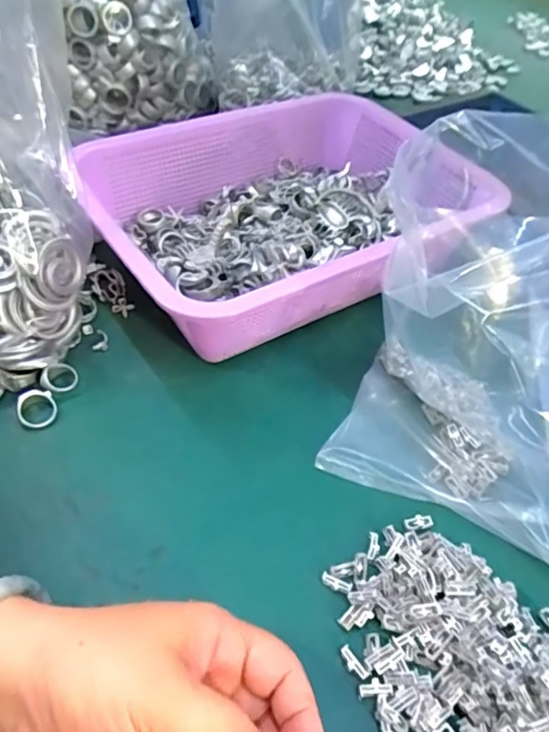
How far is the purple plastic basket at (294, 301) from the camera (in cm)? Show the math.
Edge pixels: (81, 202), (416, 130)
True span ≈ 28.2 cm
Apparent span = √((416 - 81)² + (202 - 130)²) = 343 px
Focal length ≈ 550 px
Distance from the camera = focal length × true span / apparent span = 550 × 28.2 / 343 = 45.2 cm
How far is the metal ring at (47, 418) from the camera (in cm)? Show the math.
Edge pixels: (16, 410), (58, 410)
True span ≈ 2.7 cm
Apparent span = 58 - 16 = 42 px
Distance from the camera = focal length × true span / apparent span = 550 × 2.7 / 42 = 35.4 cm
